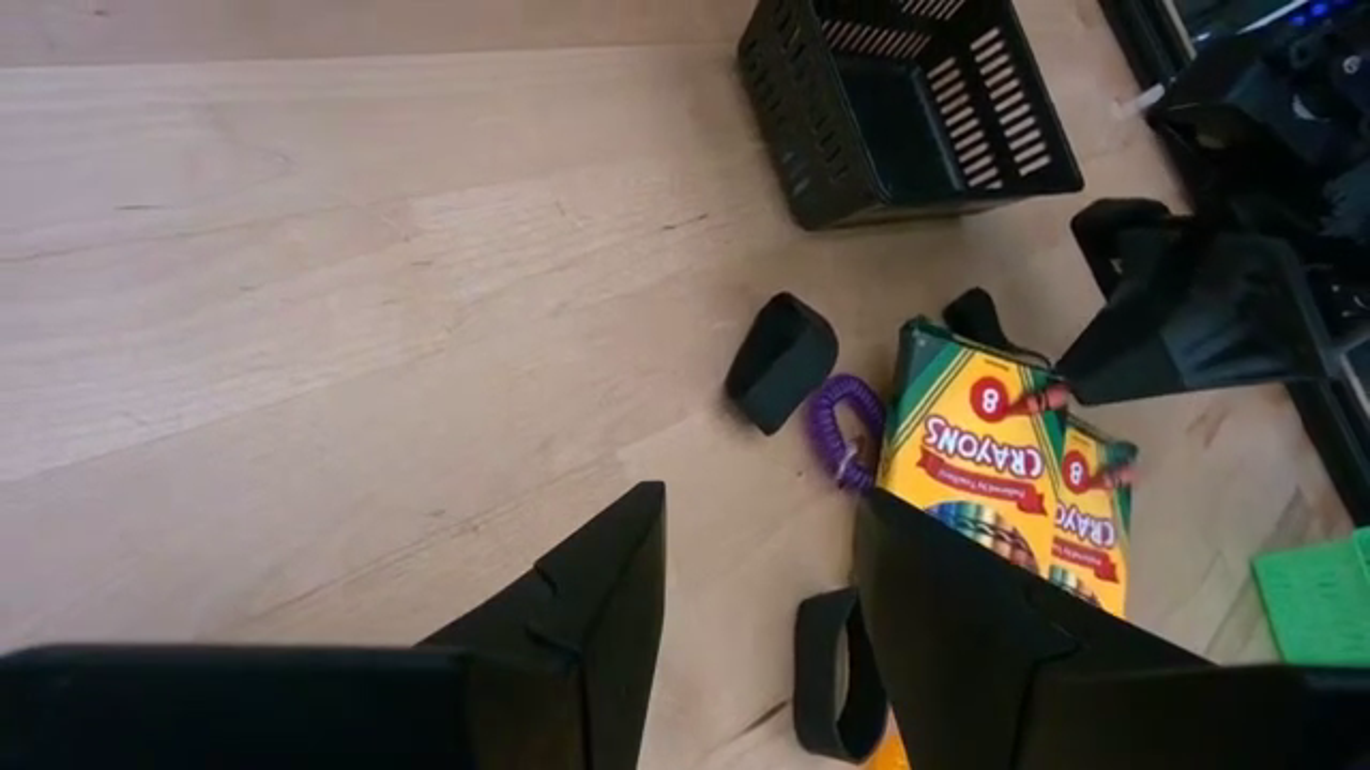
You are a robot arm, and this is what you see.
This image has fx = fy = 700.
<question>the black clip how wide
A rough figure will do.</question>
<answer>Roughly 3 centimeters.</answer>
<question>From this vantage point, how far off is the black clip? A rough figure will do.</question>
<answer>Roughly 25 centimeters.</answer>
